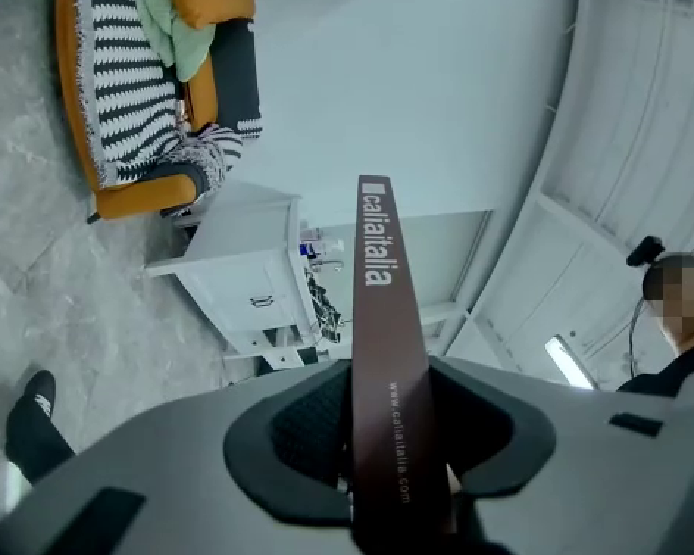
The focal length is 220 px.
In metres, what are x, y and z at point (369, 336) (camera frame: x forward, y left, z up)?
(0.110, -0.011, -0.030)

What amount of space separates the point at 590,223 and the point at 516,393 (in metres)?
1.985

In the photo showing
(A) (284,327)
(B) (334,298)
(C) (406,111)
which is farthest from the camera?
(B) (334,298)

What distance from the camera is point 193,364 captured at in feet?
4.079

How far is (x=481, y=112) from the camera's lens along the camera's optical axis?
3.410ft

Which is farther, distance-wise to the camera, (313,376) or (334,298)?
(334,298)

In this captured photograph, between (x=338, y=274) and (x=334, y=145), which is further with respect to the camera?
(x=338, y=274)

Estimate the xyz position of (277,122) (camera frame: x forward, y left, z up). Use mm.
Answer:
(986, 386, 776)

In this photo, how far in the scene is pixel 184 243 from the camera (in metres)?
1.332

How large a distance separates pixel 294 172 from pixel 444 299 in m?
2.491

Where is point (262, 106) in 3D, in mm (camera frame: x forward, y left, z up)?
(915, 454, 827)

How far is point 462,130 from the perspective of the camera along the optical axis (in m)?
1.123

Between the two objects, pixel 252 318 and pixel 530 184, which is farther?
pixel 530 184

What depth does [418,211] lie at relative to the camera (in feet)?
5.044

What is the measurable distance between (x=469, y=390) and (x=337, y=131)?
1300mm

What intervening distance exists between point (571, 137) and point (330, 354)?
3422mm

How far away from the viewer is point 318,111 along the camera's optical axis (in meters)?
0.977

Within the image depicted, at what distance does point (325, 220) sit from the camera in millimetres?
1461

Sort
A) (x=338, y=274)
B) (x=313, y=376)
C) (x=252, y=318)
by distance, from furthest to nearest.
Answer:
(x=338, y=274) > (x=252, y=318) > (x=313, y=376)

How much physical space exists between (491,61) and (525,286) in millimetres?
2087

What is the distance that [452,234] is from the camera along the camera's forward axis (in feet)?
6.575

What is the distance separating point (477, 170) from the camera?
134.9cm

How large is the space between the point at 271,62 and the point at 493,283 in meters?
2.753
